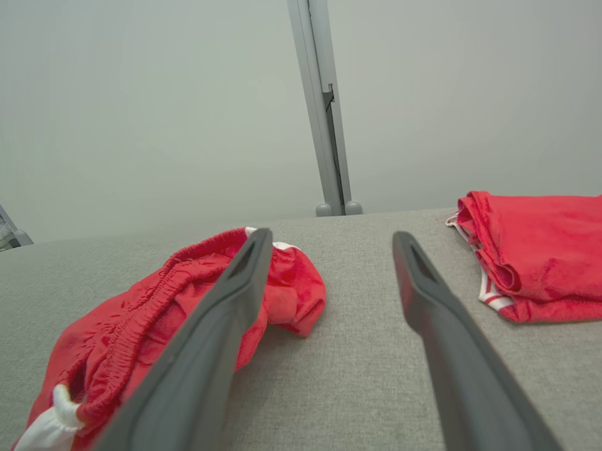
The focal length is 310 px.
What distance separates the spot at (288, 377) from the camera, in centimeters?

21.6cm

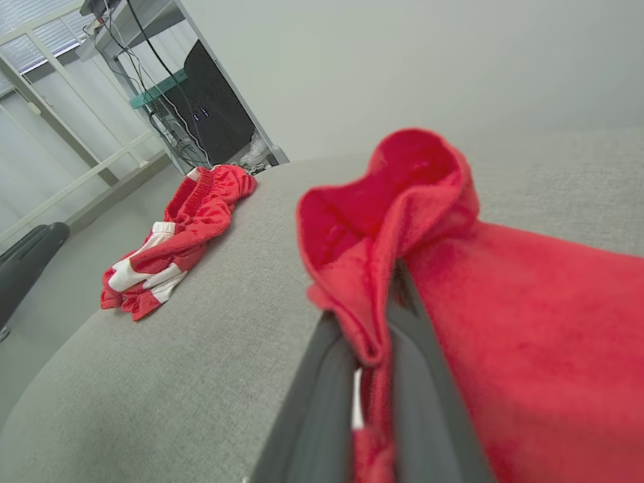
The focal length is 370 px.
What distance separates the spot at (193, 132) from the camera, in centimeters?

197.1cm

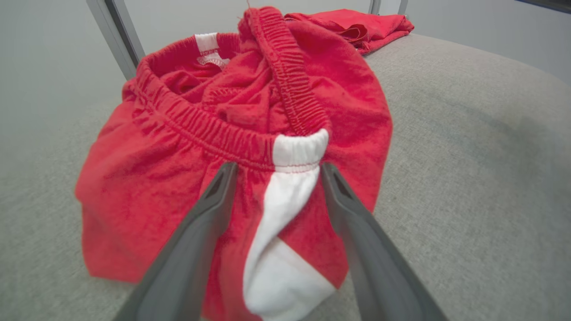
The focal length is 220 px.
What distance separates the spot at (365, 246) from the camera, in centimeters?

6.6cm

